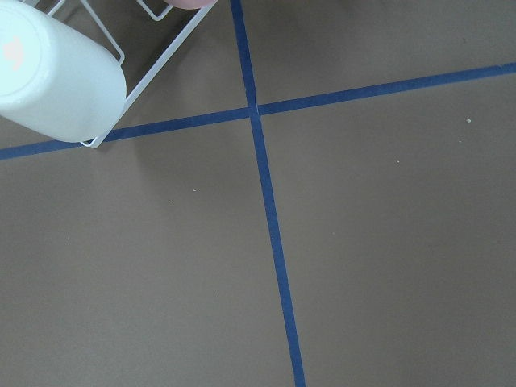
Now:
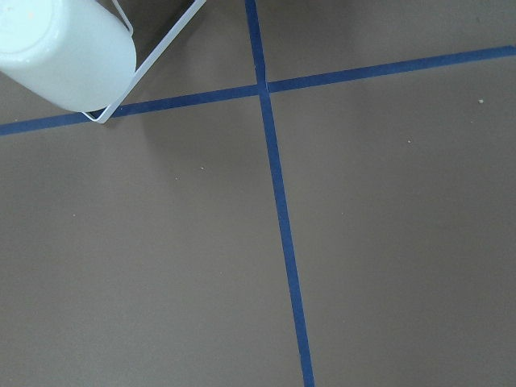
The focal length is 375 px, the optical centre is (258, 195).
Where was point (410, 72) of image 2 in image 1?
[399, 93]
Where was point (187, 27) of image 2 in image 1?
[178, 52]
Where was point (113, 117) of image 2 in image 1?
[105, 141]
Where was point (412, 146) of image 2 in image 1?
[401, 166]
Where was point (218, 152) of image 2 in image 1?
[210, 174]
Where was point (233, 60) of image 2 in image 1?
[223, 84]
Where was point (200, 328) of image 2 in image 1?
[194, 349]
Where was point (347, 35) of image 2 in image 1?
[336, 57]
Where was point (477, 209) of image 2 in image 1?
[467, 227]
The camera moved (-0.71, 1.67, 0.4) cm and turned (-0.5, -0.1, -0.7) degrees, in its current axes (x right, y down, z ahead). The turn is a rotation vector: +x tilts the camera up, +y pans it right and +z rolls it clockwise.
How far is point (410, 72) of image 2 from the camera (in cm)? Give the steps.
Same point in image 1: (399, 93)
Lens distortion: small
Without the rotation = (399, 93) rotated by (0.5, 0.1, 0.7) degrees = (401, 91)
Shift in y = 91 - 72 = 19 px
Pixels from centre = 91 - 195 = -104 px
Depth = (focal length * move down - pixels from centre * move ahead) / shift = (375 * 1.67 - (-104) * 0.4) / 19 = (626.25 - (-41.6)) / 19 = 667.85 / 19 = 35.1 cm
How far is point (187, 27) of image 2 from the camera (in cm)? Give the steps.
Same point in image 1: (178, 52)
Lens distortion: small
Without the rotation = (178, 52) rotated by (0.5, 0.1, 0.7) degrees = (180, 47)
Shift in y = 47 - 27 = 20 px
Pixels from centre = 47 - 195 = -148 px
Depth = (focal length * move down - pixels from centre * move ahead) / shift = (375 * 1.67 - (-148) * 0.4) / 20 = (626.25 - (-59.2)) / 20 = 685.45 / 20 = 34.3 cm
